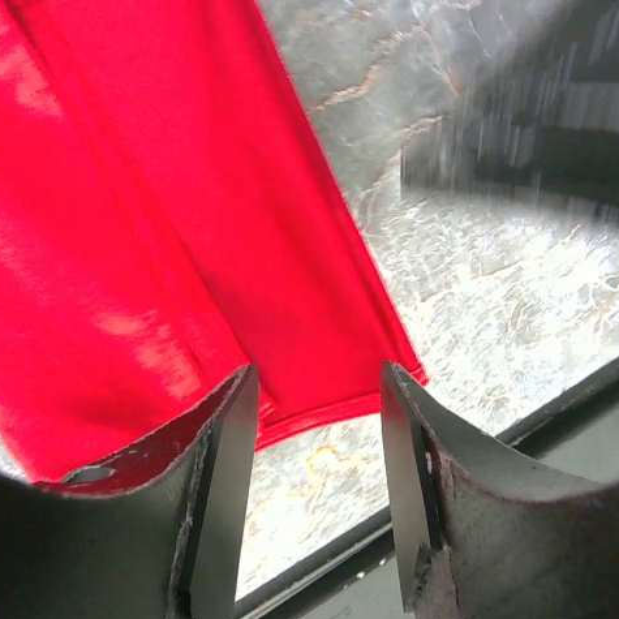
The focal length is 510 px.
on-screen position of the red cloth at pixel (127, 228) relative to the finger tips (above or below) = above
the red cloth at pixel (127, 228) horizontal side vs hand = left
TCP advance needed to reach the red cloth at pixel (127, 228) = 0.06 m
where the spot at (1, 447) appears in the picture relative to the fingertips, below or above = below
